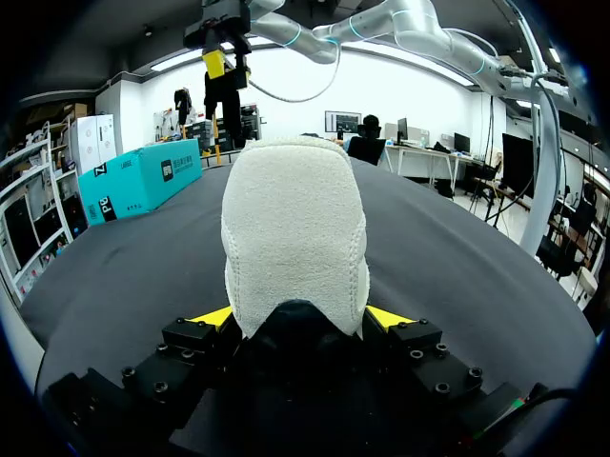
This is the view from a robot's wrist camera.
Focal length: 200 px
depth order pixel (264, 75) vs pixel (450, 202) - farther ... Pixel (264, 75).
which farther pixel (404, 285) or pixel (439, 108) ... Pixel (439, 108).
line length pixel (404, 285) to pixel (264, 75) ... 11.3 ft.
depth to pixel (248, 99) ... 8.3 ft.
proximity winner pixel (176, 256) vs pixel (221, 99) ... Pixel (176, 256).
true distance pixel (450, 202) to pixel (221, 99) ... 7.3 ft.
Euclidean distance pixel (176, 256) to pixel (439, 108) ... 15.3 ft.
